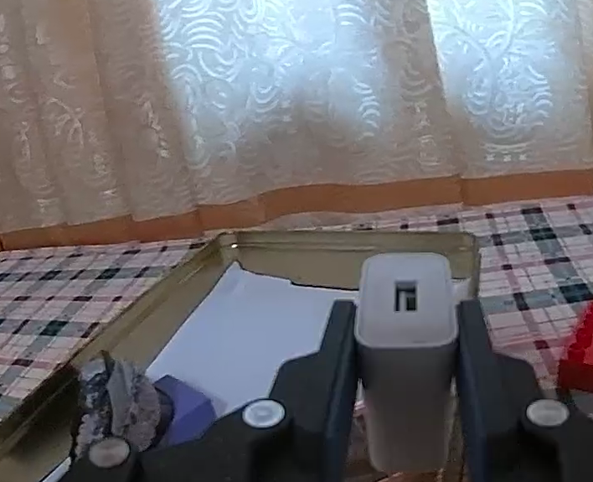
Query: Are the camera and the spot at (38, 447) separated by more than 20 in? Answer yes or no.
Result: No
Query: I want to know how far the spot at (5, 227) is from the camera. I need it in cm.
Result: I'd say 61.2 cm.
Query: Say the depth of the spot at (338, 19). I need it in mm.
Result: That's 454 mm.
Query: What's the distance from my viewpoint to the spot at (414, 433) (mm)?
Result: 119 mm or so.
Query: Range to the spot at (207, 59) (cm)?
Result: Estimated at 47.8 cm.
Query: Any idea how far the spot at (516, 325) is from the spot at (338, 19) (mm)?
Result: roughly 323 mm
